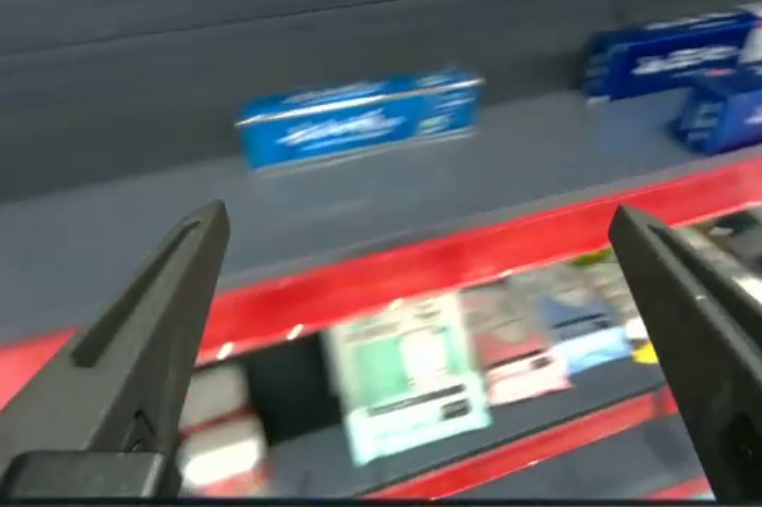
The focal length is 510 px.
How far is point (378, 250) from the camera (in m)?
0.333
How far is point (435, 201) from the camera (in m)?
0.367
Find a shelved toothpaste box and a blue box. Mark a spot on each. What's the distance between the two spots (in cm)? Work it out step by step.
Shelved toothpaste box: pixel (648, 57), depth ~ 44.6 cm
Blue box: pixel (313, 124), depth ~ 39.2 cm
Gap in the image plane ~ 29.9 cm
Depth gap = 44.6 - 39.2 = 5.4 cm
Straight-line distance = sqrt(gap in the image plane**2 + depth gap**2) = sqrt(29.9**2 + 5.4**2) = 30.4 cm
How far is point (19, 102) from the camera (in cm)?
39.5
